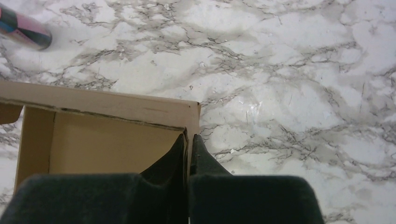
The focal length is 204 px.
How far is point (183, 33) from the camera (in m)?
0.359
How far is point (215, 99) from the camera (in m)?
0.358
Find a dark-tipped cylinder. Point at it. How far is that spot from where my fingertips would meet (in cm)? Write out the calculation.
Where the fingertips would meet: at (192, 138), depth ≈ 14.9 cm
Dark-tipped cylinder: at (21, 29), depth ≈ 30.1 cm
Forward = object depth − fingertip depth = 30.1 − 14.9 = 15.2 cm
Right of the fingertips ≈ -26.2 cm
Down from the fingertips ≈ -14.5 cm
Total distance = √(forward² + right² + down²) = √(15.2² + (-26.2)² + (-14.5)²) = 33.6 cm
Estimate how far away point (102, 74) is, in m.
0.360
